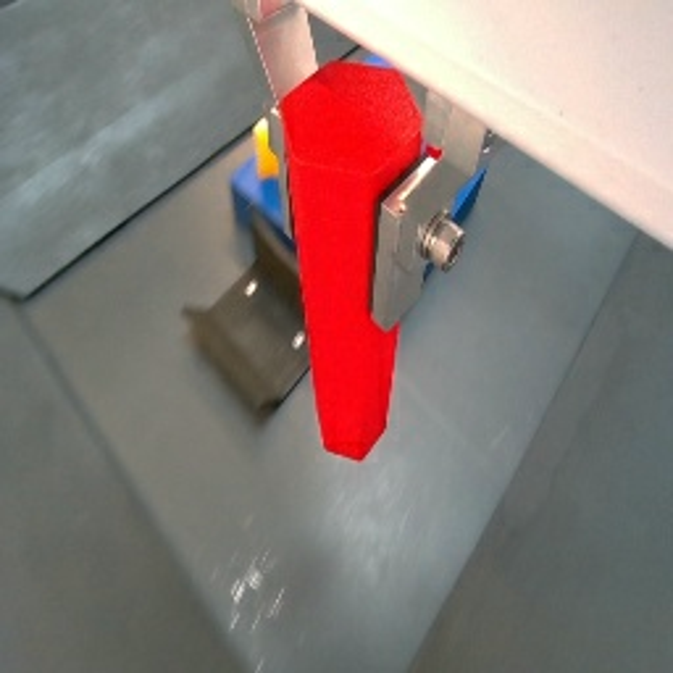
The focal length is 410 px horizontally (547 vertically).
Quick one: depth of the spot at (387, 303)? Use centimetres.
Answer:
12.6
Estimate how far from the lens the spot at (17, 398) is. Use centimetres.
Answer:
36.9
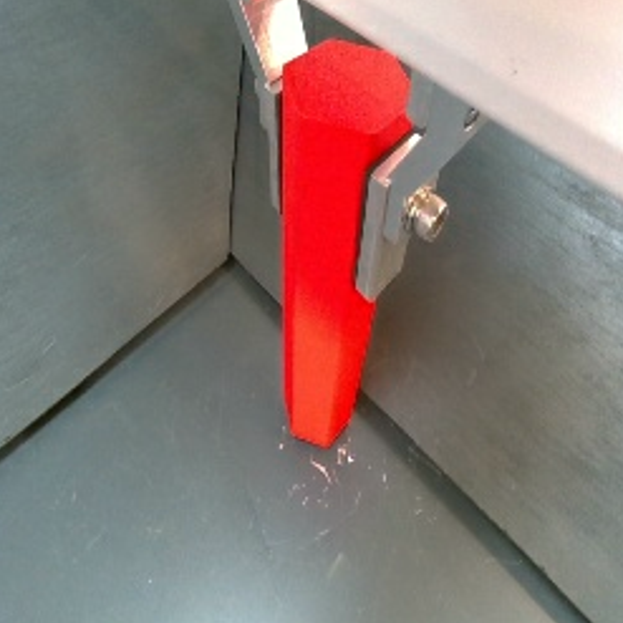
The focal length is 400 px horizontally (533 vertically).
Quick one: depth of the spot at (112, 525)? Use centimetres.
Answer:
20.3
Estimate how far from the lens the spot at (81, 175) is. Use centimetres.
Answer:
23.9
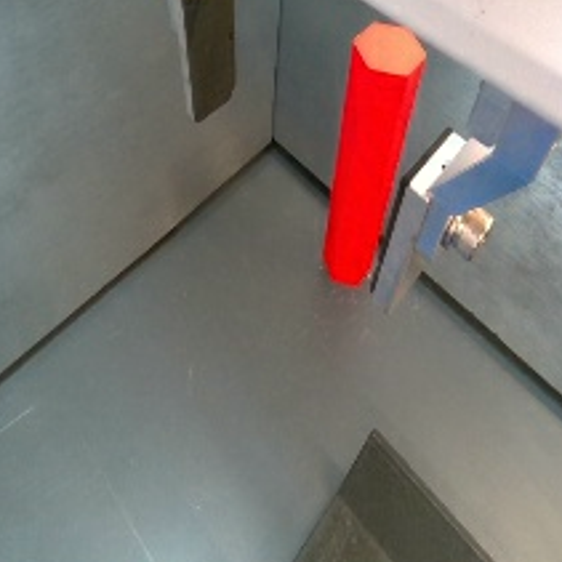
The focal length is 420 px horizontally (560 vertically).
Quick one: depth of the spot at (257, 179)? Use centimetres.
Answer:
39.4
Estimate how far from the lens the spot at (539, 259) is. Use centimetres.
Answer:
30.3
